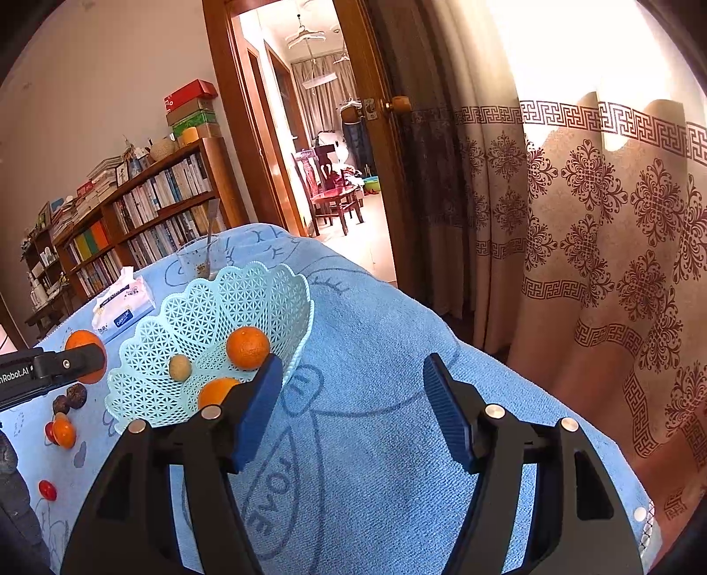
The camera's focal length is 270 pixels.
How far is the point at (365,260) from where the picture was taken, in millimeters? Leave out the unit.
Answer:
2178
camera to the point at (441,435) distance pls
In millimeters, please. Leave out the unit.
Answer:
131
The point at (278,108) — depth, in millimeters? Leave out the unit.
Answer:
2211
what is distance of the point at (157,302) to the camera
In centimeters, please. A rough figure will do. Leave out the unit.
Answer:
39
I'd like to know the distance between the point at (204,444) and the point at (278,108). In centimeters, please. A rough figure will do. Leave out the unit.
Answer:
292
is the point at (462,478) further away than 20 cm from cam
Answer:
Nope
